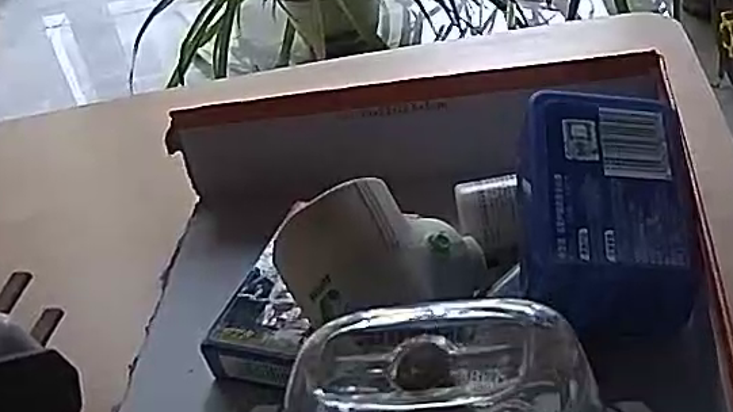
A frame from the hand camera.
[request] Would the blue case near (606, 206) be too wide to fit between fingers spread 30 mm apart? (yes/no)
[reply] yes
[request] Determine whether the blue case near (606, 206) must move left or right to become horizontally centred in the image.
[reply] left
